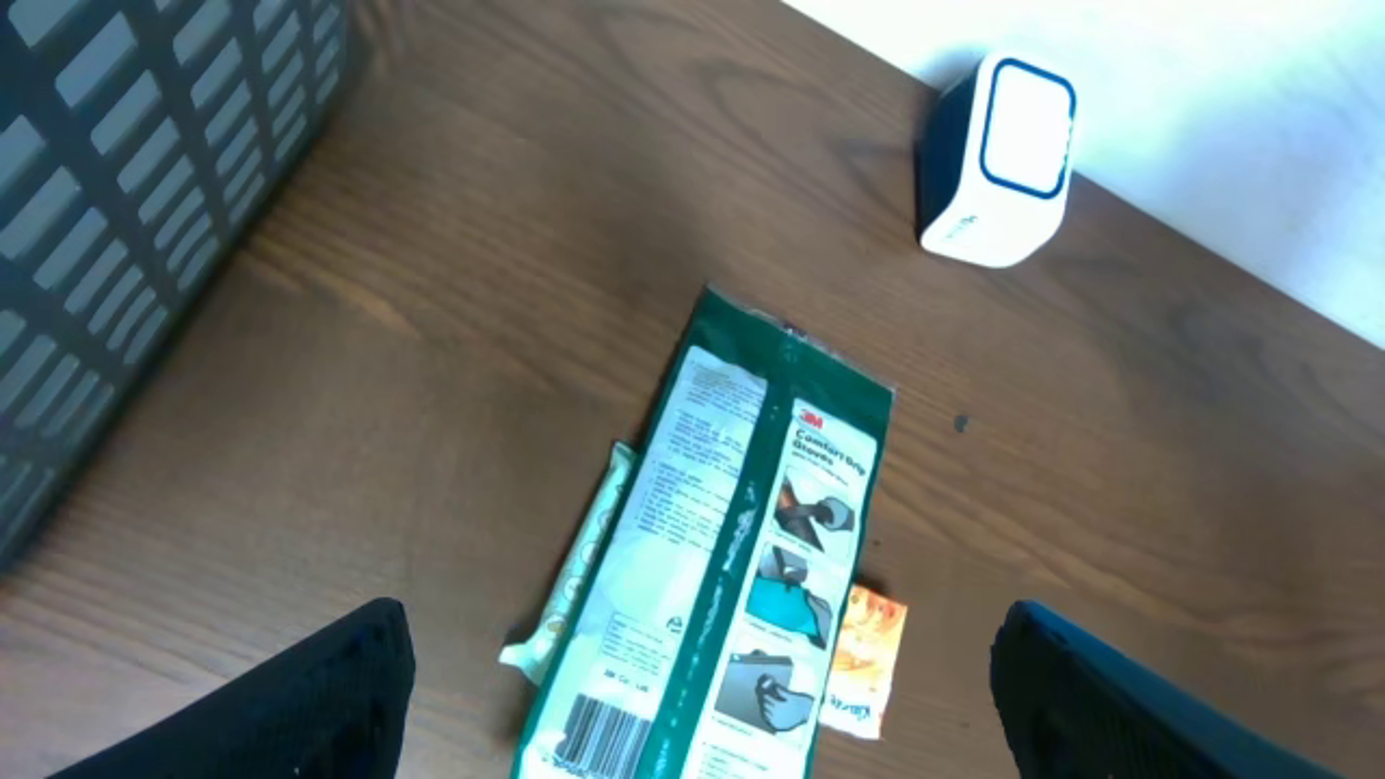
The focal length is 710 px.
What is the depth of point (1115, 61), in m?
0.505
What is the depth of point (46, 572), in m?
0.290
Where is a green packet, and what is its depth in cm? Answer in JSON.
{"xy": [680, 693], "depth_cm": 32.4}
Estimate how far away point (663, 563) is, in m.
0.346
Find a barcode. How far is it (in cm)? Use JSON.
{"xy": [602, 732], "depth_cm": 30.8}
